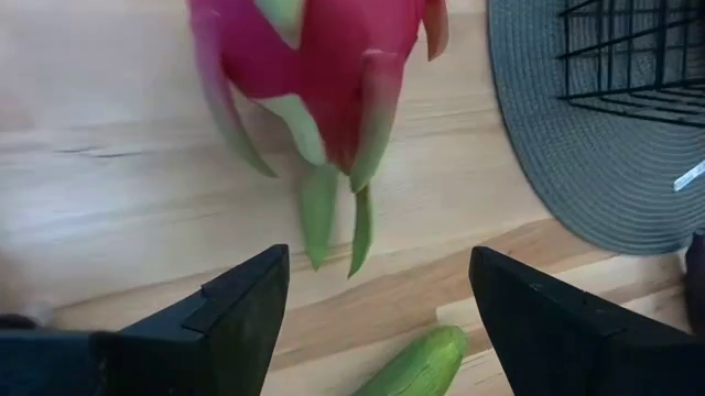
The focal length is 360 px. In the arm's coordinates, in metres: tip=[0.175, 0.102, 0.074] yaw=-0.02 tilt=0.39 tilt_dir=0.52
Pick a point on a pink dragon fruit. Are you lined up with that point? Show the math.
Pink dragon fruit: at (310, 54)
Where the gripper would land: (319, 212)
Gap right in the picture ≈ -0.019 m
Gap up in the picture ≈ 0.064 m
Picture right, in the arm's axes = (cos(yaw), sin(yaw)) = (cos(-0.02), sin(-0.02)) = (1.000, -0.020)
Picture up, in the arm's axes = (-sin(yaw), cos(yaw)) = (0.020, 1.000)
Move = gap right * picture right + gap up * picture up = -0.019 * (1.000, -0.020) + 0.064 * (0.020, 1.000) = (-0.018, 0.064) m
New position = tip + move = (0.175, 0.102) + (-0.018, 0.064) = (0.157, 0.166) m
Length of the move = sqrt((-0.018)^2 + 0.064^2) = 0.066 m
Lined up (within 0.02 m)? 0.066 >= 0.02, so no
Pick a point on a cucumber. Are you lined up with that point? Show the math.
Cucumber: at (420, 373)
Where the gripper would land: (319, 212)
Gap right in the picture ≈ 0.053 m
Gap up in the picture ≈ -0.093 m
Picture right, in the arm's axes = (cos(yaw), sin(yaw)) = (cos(-0.02), sin(-0.02)) = (1.000, -0.020)
Picture up, in the arm's axes = (-sin(yaw), cos(yaw)) = (0.020, 1.000)
Move = gap right * picture right + gap up * picture up = 0.053 * (1.000, -0.020) + (-0.093) * (0.020, 1.000) = (0.051, -0.094) m
New position = tip + move = (0.175, 0.102) + (0.051, -0.094) = (0.226, 0.008) m
Length of the move = sqrt(0.051^2 + (-0.094)^2) = 0.107 m
Lined up (within 0.02 m)? 0.107 >= 0.02, so no
